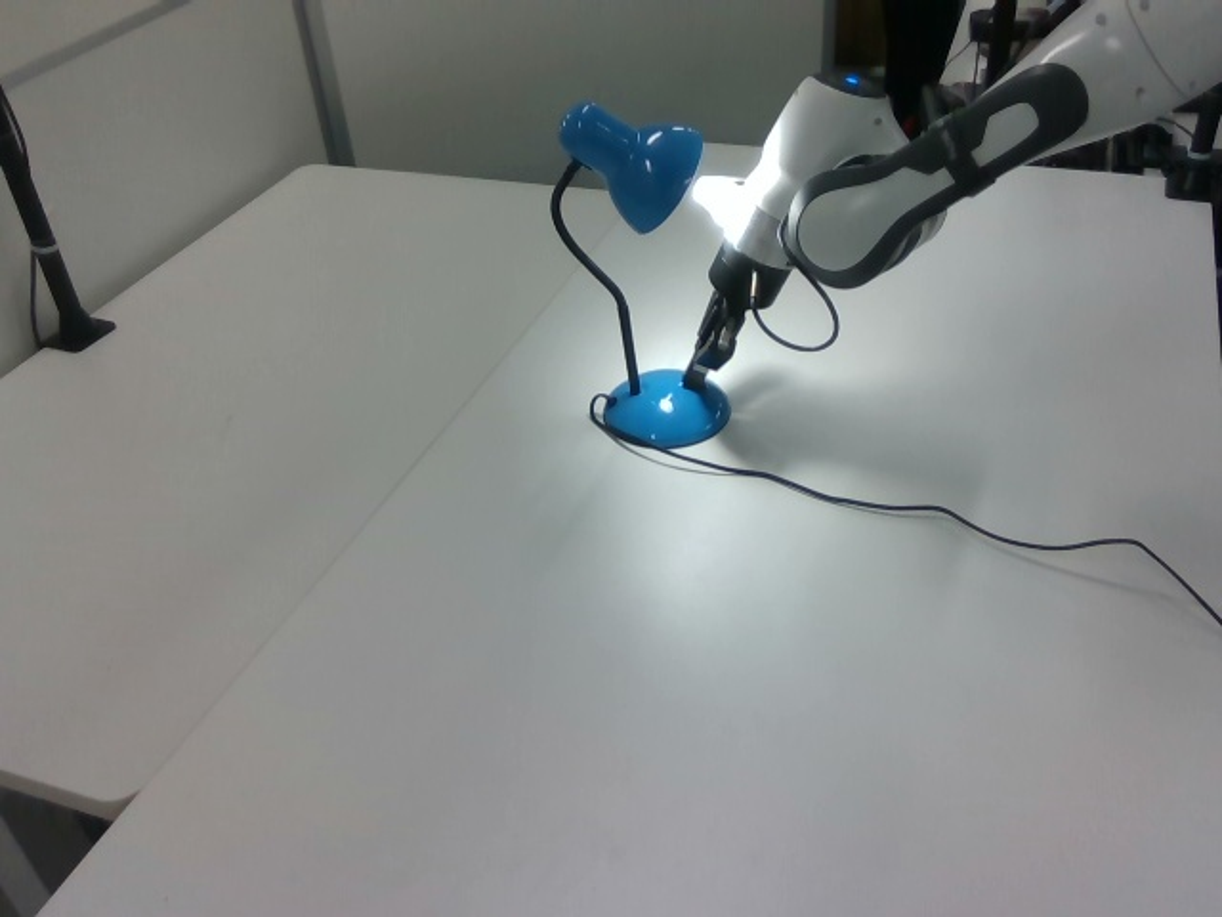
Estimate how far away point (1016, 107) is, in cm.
88.5
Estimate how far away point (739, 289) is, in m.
1.146
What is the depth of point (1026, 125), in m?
0.885
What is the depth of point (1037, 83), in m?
0.876
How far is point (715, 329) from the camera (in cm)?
118.3
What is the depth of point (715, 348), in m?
1.163
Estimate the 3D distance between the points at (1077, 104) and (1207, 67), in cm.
9.3
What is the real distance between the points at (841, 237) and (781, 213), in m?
0.131
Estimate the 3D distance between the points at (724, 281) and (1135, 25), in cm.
42.4
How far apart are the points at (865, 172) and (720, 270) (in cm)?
22.7
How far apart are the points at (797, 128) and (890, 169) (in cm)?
13.5
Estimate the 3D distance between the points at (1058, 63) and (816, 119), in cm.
21.9
